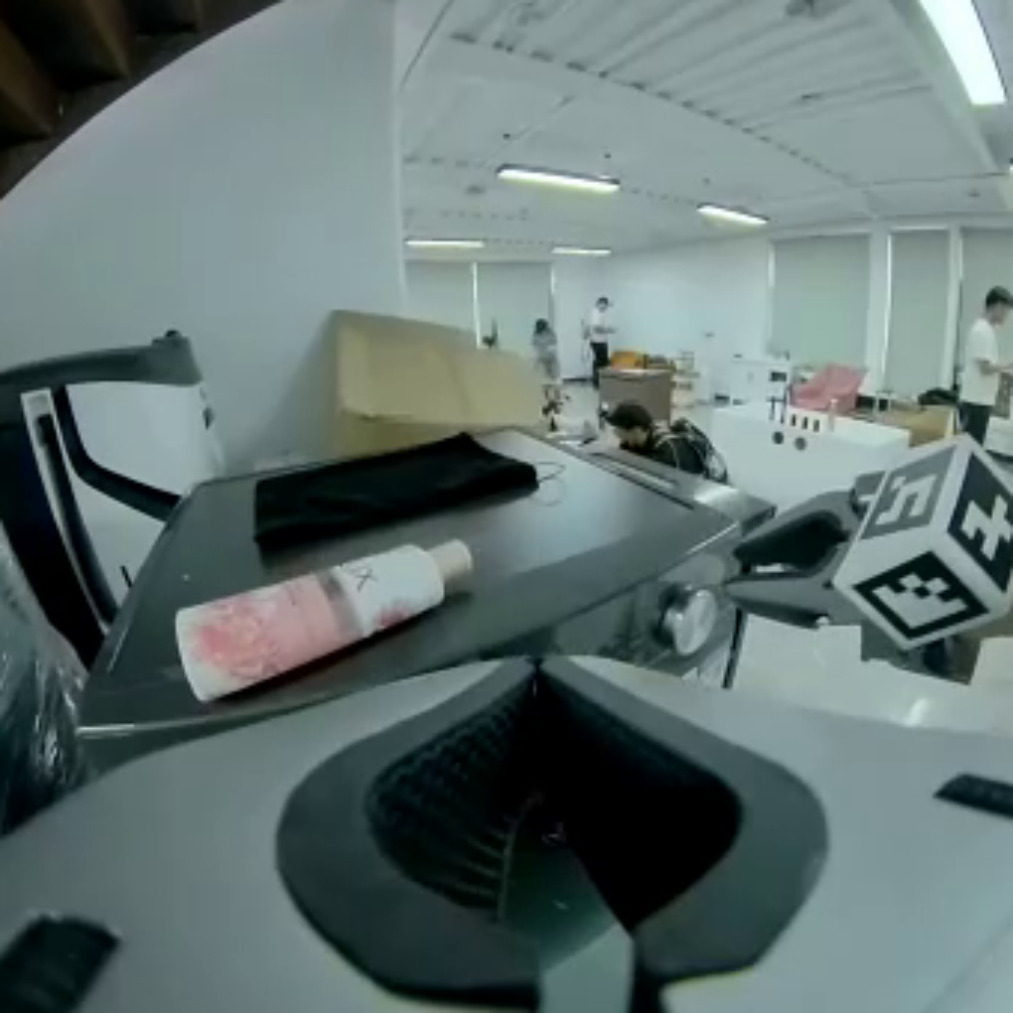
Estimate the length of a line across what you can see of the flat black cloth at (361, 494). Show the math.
Real size ≈ 34.3 cm
Endpoints: (258, 518), (516, 459)
Size in pixels = sqrt((516 - 258)^2 + (518 - 459)^2) = 265 px
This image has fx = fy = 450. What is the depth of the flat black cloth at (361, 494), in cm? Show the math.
Distance = focal length * real size / size in pixels = 450 * 34.3 / 265 = 58.2 cm
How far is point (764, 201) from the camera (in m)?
4.517
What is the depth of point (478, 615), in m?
0.325
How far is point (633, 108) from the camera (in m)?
2.544
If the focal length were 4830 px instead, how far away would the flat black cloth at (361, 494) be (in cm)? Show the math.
Distance = focal length * real size / size in pixels = 4830 * 34.3 / 265 = 625.2 cm
